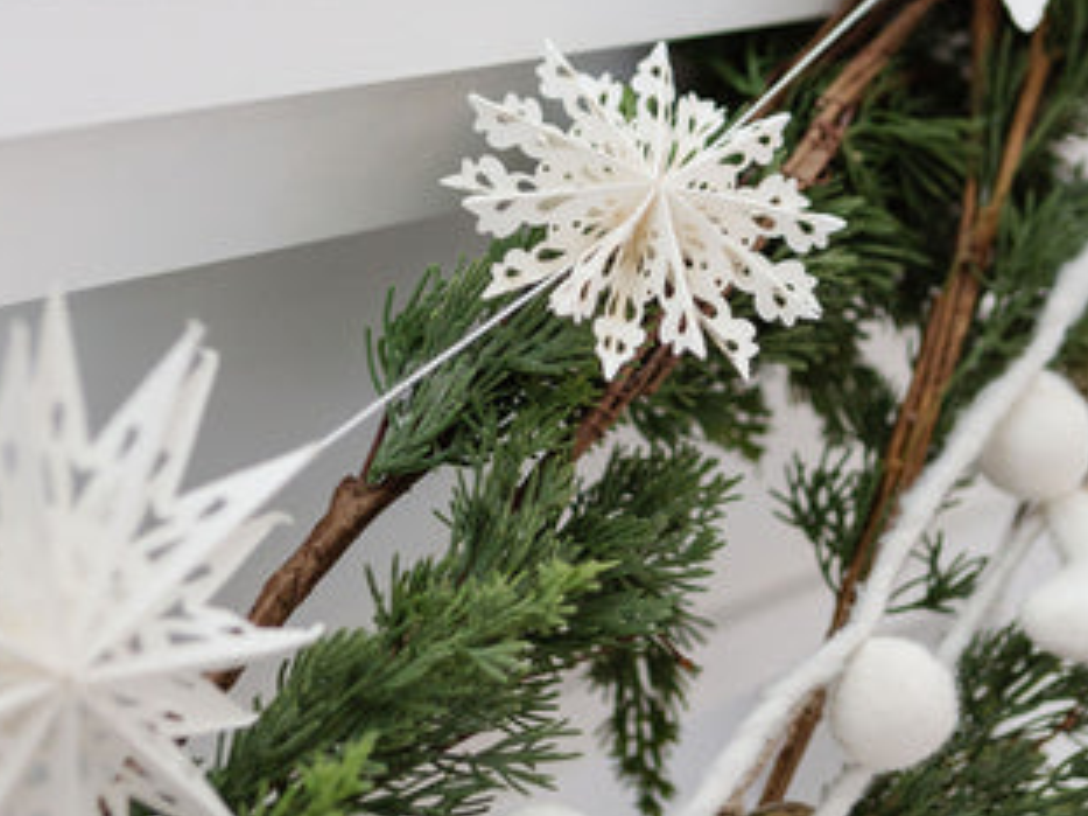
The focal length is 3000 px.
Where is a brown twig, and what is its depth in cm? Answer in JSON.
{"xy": [935, 351], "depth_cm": 68.8}
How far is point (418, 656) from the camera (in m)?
0.569
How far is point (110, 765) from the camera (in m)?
0.533
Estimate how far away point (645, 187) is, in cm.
59.7
